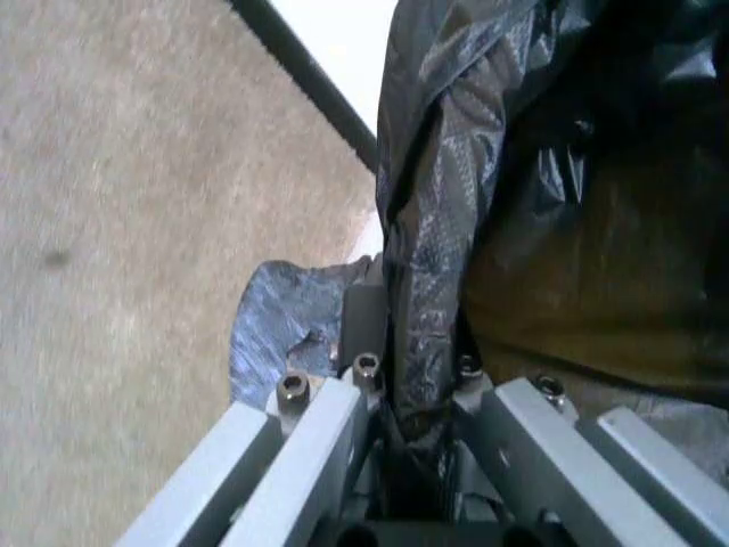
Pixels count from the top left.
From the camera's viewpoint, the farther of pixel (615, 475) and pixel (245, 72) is pixel (245, 72).
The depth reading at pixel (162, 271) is 43.2 cm.
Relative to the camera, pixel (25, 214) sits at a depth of 34.1 cm.
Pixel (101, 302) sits 38.7 cm from the camera.
